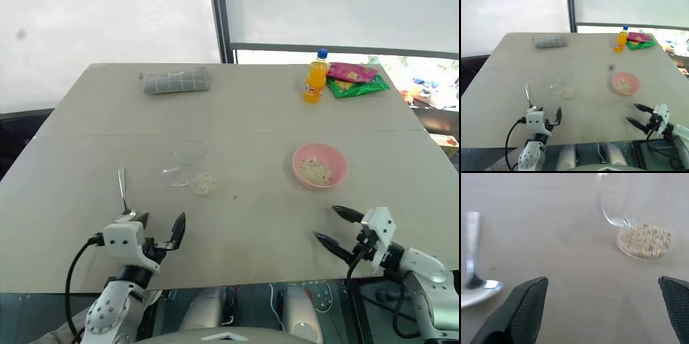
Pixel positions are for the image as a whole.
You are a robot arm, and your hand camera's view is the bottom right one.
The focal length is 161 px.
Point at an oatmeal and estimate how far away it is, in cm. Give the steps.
Position in the image: (645, 241)
Edge pixels: (620, 235), (669, 247)
Apparent size = √((669 − 620)² + (247 − 235)²) = 50 px
Actual size ≈ 5.5 cm
Depth = focal length × actual size / apparent size = 161 × 5.5 / 50 = 17.7 cm
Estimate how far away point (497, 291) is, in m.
0.118
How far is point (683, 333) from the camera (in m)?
0.076
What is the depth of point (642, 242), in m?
0.180
